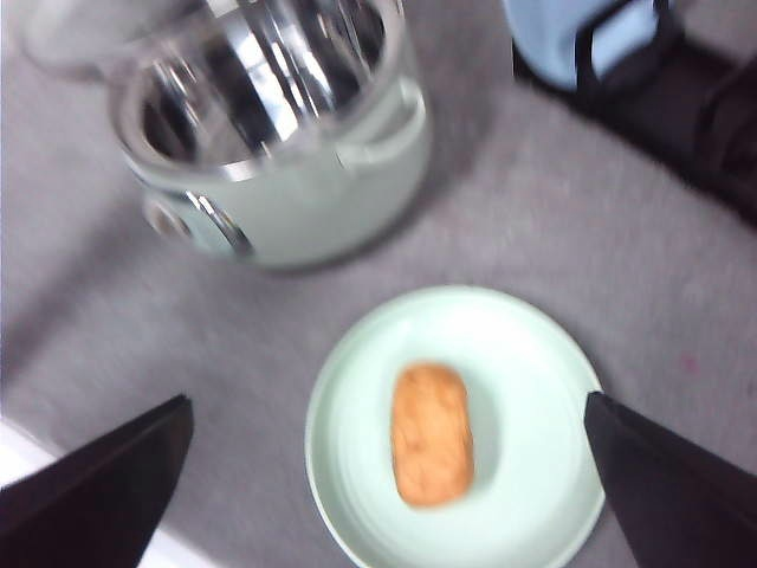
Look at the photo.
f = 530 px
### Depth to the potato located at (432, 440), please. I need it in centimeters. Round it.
Close to 32 centimeters.

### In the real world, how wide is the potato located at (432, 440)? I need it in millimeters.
About 48 millimeters across.

